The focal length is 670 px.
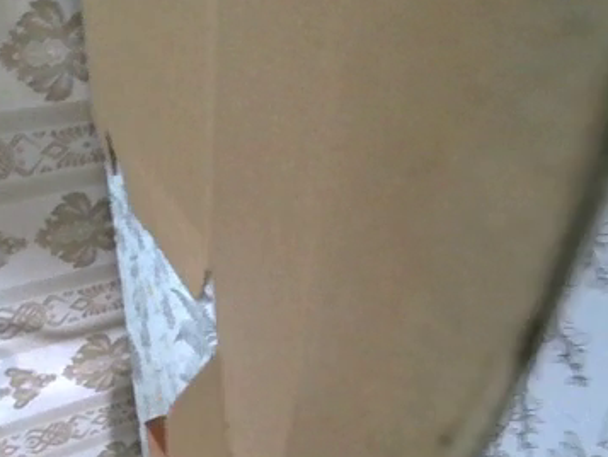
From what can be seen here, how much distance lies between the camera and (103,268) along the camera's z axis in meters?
0.559

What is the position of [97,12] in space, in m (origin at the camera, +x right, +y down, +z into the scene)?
(-0.126, -0.130, 0.411)

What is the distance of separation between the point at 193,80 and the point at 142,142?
111mm

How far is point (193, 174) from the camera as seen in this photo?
0.318 m

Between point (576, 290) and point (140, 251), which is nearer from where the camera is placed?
point (576, 290)

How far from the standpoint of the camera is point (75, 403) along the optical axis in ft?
1.995

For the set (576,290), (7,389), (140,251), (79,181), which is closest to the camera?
(576,290)

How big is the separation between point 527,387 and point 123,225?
0.381m

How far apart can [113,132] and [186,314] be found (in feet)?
0.440

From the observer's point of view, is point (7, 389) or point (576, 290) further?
point (7, 389)

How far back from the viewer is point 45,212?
1.671 feet

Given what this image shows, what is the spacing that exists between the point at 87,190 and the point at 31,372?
0.583ft

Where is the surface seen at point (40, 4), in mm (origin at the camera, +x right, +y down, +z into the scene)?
(-174, -147, 445)

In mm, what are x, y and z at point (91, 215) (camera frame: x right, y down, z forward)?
(-171, -10, 531)

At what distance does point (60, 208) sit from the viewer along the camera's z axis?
0.515 m

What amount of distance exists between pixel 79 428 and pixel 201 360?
0.930 ft

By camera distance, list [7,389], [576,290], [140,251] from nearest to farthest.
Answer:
[576,290], [140,251], [7,389]

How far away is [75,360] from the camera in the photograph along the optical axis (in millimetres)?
586

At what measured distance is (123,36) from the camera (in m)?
0.380

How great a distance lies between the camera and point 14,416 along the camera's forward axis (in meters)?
0.578

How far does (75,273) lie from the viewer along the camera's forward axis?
547 mm

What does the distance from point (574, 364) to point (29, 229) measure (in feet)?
1.464

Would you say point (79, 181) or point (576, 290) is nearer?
point (576, 290)
